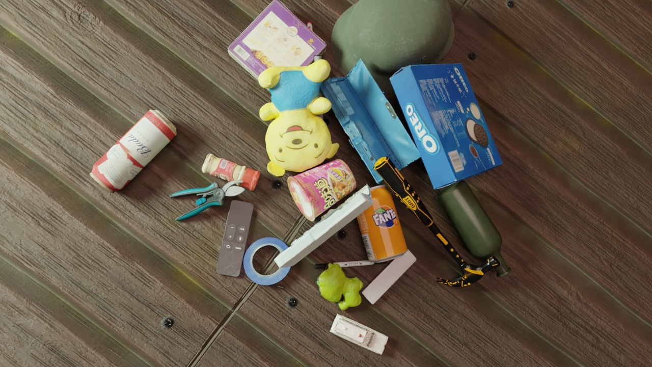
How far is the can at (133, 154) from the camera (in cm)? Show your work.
Opposite edges: (99, 184), (166, 117)
Real size across the line of sight ≈ 17.9 cm
Apparent size = √((166 - 99)² + (184 - 117)²) = 95 px
Focal length ≈ 470 px
Depth = focal length · real size / apparent size = 470 · 17.9 / 95 = 88.6 cm
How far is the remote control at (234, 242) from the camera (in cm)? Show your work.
Opposite edges: (243, 201), (227, 275)
Real size across the line of sight ≈ 14.8 cm
Apparent size = √((243 - 227)² + (275 - 201)²) = 76 px
Depth = focal length · real size / apparent size = 470 · 14.8 / 76 = 91.5 cm
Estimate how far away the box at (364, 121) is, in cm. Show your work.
Opposite edges: (341, 77), (398, 169)
Real size across the line of sight ≈ 21.5 cm
Apparent size = √((398 - 341)² + (169 - 77)²) = 108 px
Depth = focal length · real size / apparent size = 470 · 21.5 / 108 = 93.6 cm
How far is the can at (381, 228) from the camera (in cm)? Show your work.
Opposite edges: (370, 188), (391, 259)
Real size across the line of sight ≈ 14.7 cm
Apparent size = √((391 - 370)² + (259 - 188)²) = 74 px
Depth = focal length · real size / apparent size = 470 · 14.7 / 74 = 93.4 cm
